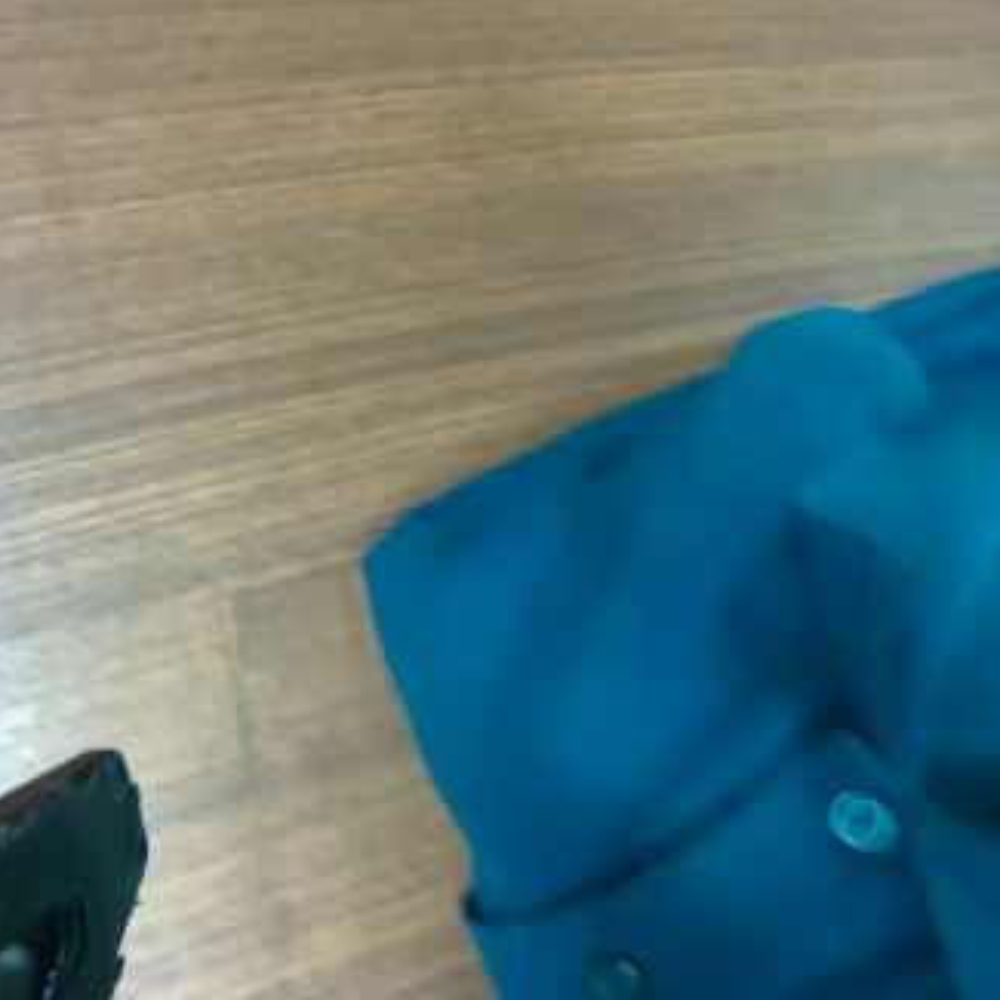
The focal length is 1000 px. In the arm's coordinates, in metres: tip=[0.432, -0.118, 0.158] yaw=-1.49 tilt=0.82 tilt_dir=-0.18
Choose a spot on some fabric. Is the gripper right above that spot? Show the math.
Fabric: pixel (887, 573)
Going straight down, the gripper lands at: (463, 791)
Offset right in the picture ≈ 0.089 m
Offset up in the picture ≈ 0.047 m
Picture right, in the arm's axes = (cos(yaw), sin(yaw)) = (cos(-1.49), sin(-1.49)) = (0.081, -0.997)
Picture up, in the arm's axes = (-sin(yaw), cos(yaw)) = (0.997, 0.081)
Move = offset right * picture right + offset up * picture up = 0.089 * (0.081, -0.997) + 0.047 * (0.997, 0.081) = (0.054, -0.085) m
New position = tip + move = (0.432, -0.118) + (0.054, -0.085) = (0.486, -0.203) m
Distance to move = sqrt(0.054^2 + (-0.085)^2) = 0.101 m
Lined up (within 0.02 m)? 0.101 >= 0.02, so no
